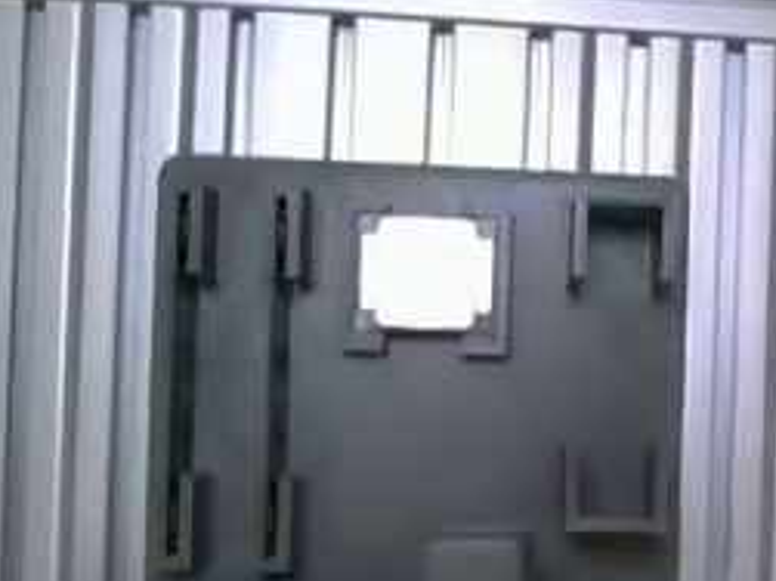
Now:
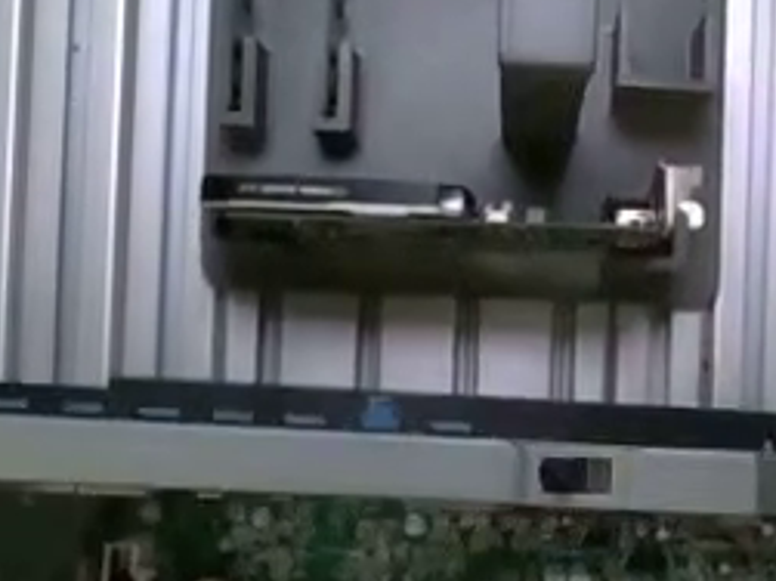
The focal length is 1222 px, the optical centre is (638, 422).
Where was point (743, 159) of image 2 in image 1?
[701, 562]
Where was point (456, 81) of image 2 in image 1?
[400, 510]
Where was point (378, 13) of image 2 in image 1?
[321, 432]
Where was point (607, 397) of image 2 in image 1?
out of view
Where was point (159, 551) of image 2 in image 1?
out of view
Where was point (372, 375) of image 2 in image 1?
out of view
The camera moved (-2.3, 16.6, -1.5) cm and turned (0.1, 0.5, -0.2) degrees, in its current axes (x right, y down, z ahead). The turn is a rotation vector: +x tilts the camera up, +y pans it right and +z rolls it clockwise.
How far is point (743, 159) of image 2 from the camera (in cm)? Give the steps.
In image 1: (701, 562)
Lens distortion: small
Corrected for the turn = (701, 562) rotated by (-0.1, -0.5, 0.2) degrees = (690, 564)
Parallax in y = 564 - 159 = 405 px
Pixels from centre = 564 - 422 = 142 px
Depth = (focal length × move down - pixels from centre × move ahead) / parallax = (1222 × 16.6 - 142 × (-1.5)) / 405 = (20285.2 - (-213)) / 405 = 20498.2 / 405 = 50.6 cm
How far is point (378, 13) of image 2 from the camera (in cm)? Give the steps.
In image 1: (321, 432)
Lens distortion: small
Corrected for the turn = (321, 432) rotated by (-0.1, -0.5, 0.2) degrees = (310, 433)
Parallax in y = 433 - 13 = 420 px
Pixels from centre = 433 - 422 = 11 px
Depth = (focal length × move down - pixels from centre × move ahead) / parallax = (1222 × 16.6 - 11 × (-1.5)) / 420 = (20285.2 - (-16.5)) / 420 = 20301.7 / 420 = 48.3 cm
